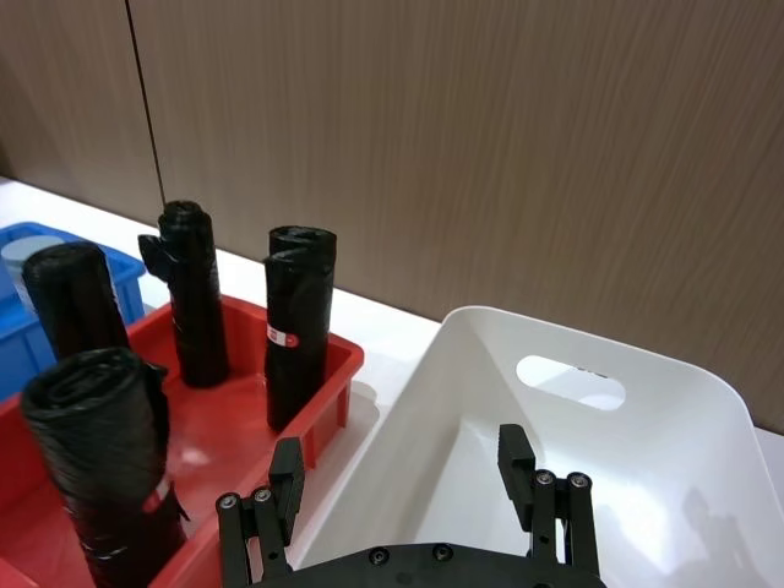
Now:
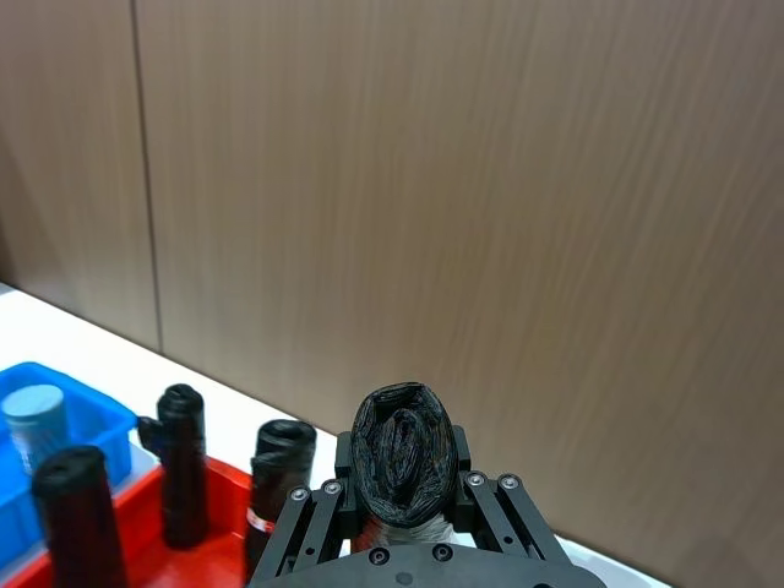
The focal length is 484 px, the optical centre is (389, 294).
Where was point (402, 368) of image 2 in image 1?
[424, 206]
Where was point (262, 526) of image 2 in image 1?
[282, 340]
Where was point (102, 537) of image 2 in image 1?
[111, 341]
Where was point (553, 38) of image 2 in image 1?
out of view
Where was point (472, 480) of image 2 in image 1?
on the gripper
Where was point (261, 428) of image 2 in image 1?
[274, 231]
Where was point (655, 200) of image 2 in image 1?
out of view
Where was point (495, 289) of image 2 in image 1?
[527, 89]
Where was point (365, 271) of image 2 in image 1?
[379, 93]
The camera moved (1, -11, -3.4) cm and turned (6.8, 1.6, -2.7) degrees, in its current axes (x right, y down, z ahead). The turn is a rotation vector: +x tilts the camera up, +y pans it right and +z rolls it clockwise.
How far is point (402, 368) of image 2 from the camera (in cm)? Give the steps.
Match in image 1: (424, 206)
Lens distortion: small
Without the rotation = (424, 206) rotated by (-6.8, -1.6, 2.7) degrees = (413, 266)
Shift in y = 266 − 368 = -102 px
Pixels from centre = 266 − 294 = -28 px
Depth = (focal length × move down − pixels from centre × move ahead) / shift = (484 × (-11) − (-28) × (-3.4)) / (-102) = (-5324 − 95.2) / (-102) = -5419.2 / (-102) = 53.1 cm
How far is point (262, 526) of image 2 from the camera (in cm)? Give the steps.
Match in image 1: (282, 340)
Lens distortion: small
Without the rotation = (282, 340) rotated by (-6.8, -1.6, 2.7) degrees = (262, 394)
Shift in y = 394 − 526 = -132 px
Pixels from centre = 394 − 294 = 100 px
Depth = (focal length × move down − pixels from centre × move ahead) / shift = (484 × (-11) − 100 × (-3.4)) / (-132) = (-5324 − (-340)) / (-132) = -4984 / (-132) = 37.8 cm
